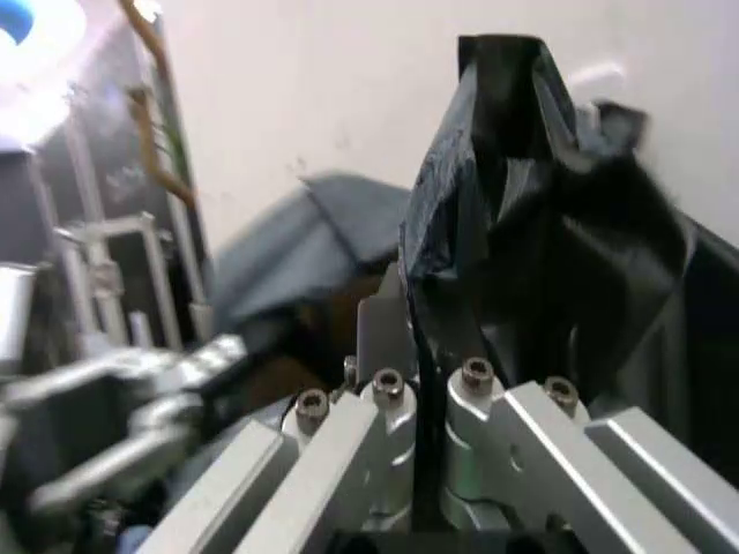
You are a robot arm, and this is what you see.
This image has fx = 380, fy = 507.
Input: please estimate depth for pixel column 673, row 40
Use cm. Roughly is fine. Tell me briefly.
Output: Somewhere near 35 cm.
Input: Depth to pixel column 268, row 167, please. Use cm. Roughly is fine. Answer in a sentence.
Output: The camera is 68 cm from pixel column 268, row 167.
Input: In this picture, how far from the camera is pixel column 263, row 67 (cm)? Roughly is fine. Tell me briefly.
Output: Estimated at 65 cm.
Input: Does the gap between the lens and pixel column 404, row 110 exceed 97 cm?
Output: No
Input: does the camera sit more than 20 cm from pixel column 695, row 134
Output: Yes
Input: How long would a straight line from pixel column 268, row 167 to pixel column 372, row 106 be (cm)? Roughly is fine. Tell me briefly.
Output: Straight line: 24 cm.
